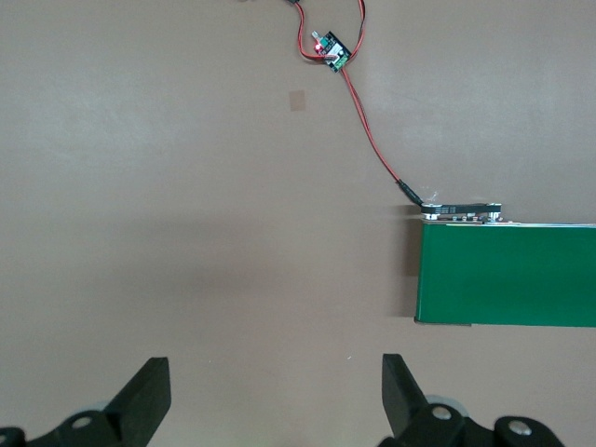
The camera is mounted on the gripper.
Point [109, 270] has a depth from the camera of 62.6 centimetres.
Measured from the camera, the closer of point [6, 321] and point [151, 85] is point [151, 85].
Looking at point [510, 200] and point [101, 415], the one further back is point [510, 200].
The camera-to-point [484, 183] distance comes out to 55.9 centimetres.
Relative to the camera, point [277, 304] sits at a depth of 61.8 centimetres.
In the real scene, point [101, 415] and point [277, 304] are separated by 52.0 centimetres, point to point.
